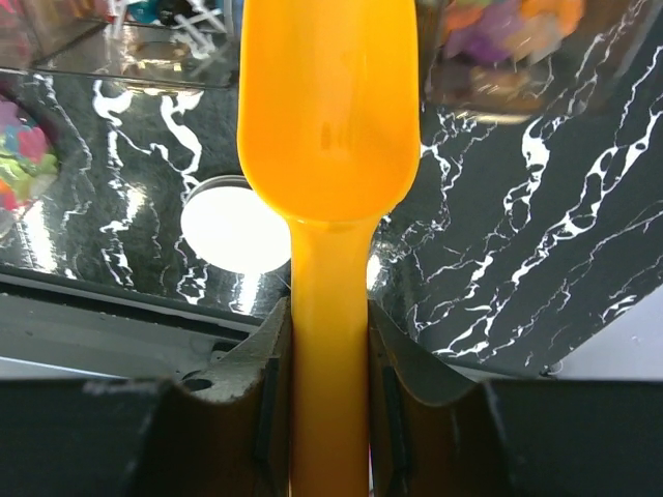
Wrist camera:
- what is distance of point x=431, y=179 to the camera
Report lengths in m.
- 0.274 m
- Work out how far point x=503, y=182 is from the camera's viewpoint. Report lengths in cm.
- 27.3 cm
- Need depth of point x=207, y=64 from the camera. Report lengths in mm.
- 225 mm
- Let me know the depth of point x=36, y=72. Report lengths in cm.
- 23.0 cm
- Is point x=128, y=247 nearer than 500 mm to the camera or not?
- yes
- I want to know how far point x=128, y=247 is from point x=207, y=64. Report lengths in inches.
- 6.8 in
